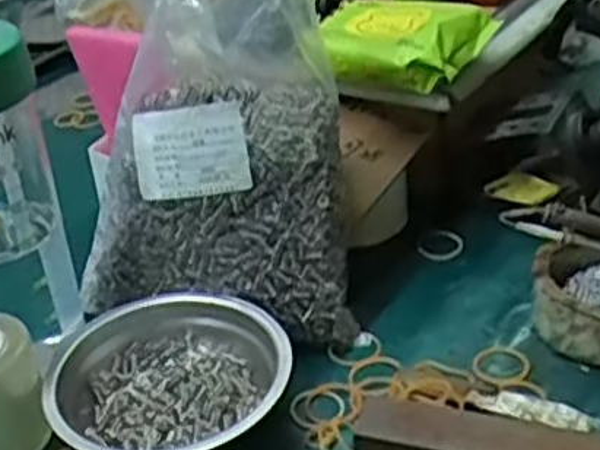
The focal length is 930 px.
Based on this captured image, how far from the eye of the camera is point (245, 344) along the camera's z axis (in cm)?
53.7

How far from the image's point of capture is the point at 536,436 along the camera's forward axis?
17.85 inches

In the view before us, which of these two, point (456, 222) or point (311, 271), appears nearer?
point (311, 271)

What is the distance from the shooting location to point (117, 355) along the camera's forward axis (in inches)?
21.08

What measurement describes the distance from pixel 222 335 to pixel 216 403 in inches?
2.15

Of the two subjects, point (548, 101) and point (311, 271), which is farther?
point (548, 101)

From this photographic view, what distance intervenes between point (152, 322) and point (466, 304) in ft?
0.64

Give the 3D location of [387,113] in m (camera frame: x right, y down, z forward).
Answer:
(0.062, -0.080, 0.665)

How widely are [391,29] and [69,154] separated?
389 mm

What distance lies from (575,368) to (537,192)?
17.5 cm

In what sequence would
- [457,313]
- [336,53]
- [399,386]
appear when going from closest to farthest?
1. [399,386]
2. [457,313]
3. [336,53]

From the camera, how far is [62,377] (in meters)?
0.50

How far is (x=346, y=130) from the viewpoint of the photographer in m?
0.67

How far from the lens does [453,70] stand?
2.043ft

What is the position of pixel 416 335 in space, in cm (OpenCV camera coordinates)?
(7.0, 6.6, 56.1)

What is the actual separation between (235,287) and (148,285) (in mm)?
59

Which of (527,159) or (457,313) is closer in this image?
(457,313)

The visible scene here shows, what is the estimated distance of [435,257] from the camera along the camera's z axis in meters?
0.64

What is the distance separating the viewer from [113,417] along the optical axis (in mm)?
496

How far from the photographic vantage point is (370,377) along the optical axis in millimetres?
530

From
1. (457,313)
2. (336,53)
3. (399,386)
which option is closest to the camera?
(399,386)

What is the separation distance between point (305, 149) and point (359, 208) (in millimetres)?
104

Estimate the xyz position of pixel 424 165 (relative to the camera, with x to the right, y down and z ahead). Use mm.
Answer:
(88, -42, 662)
